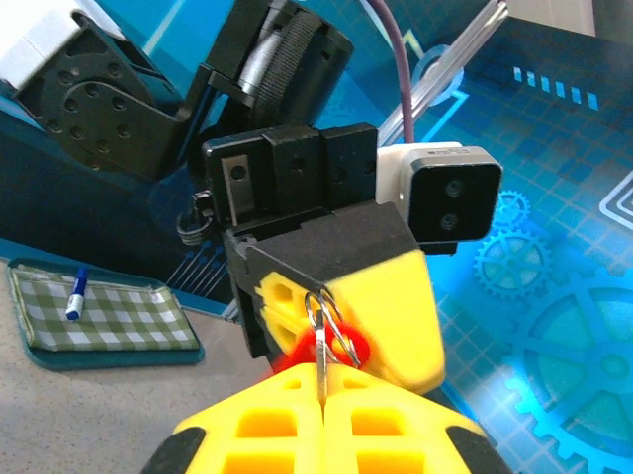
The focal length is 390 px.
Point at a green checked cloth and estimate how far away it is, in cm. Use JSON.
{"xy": [124, 318], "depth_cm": 66.6}
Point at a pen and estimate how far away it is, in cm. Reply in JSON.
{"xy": [75, 301], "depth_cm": 59.5}
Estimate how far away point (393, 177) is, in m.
0.188
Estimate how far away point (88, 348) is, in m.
0.563
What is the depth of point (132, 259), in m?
0.790
